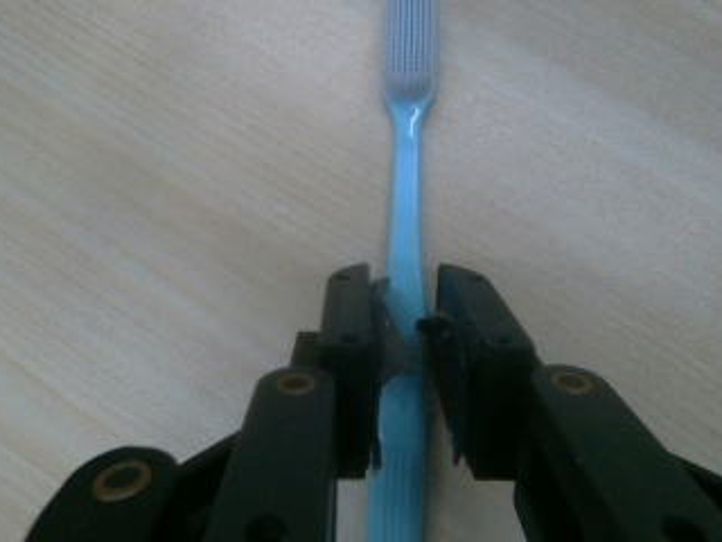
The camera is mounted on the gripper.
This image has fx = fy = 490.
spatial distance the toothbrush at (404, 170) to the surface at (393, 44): 3.0 cm
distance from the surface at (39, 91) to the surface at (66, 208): 3.2 cm
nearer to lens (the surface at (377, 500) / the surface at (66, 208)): the surface at (377, 500)
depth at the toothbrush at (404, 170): 11.8 cm
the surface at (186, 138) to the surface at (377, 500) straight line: 9.7 cm
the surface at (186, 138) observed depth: 12.5 cm
